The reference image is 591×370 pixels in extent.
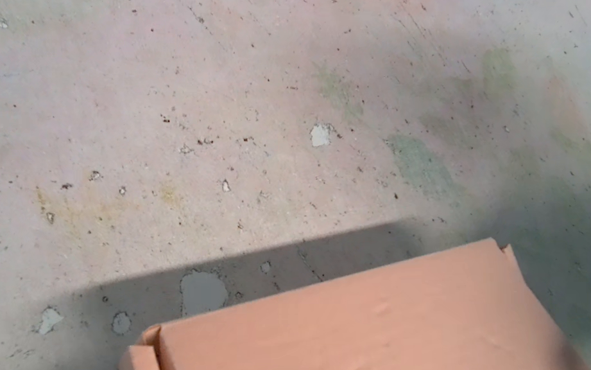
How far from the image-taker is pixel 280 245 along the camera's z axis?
186 mm

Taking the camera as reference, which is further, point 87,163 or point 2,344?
point 87,163

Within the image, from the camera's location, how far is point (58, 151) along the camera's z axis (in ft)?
0.505

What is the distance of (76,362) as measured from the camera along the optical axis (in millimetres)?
124

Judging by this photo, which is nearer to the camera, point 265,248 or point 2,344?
point 2,344

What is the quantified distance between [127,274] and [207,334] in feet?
0.177

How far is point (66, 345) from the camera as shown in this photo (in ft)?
0.409

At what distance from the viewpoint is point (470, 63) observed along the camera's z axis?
0.325 meters

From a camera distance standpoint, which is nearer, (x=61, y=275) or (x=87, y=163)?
(x=61, y=275)

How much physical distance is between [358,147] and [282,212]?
0.205ft

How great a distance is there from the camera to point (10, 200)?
0.137m

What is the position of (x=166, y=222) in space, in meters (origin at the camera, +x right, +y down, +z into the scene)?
(-0.051, 0.014, 0.163)

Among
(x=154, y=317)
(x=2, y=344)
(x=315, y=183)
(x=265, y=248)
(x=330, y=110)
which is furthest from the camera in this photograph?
(x=330, y=110)

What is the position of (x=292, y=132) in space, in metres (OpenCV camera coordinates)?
(-0.003, -0.021, 0.218)

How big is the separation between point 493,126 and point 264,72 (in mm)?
160

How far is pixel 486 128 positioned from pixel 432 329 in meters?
0.188

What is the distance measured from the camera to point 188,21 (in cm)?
21.5

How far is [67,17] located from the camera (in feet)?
0.597

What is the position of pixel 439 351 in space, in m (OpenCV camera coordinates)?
(0.045, 0.050, 0.140)

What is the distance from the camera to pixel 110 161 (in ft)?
0.534

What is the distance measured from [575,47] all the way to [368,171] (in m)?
0.268

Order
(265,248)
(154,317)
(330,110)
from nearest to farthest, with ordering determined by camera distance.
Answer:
(154,317) → (265,248) → (330,110)

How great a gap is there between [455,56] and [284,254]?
19.6cm
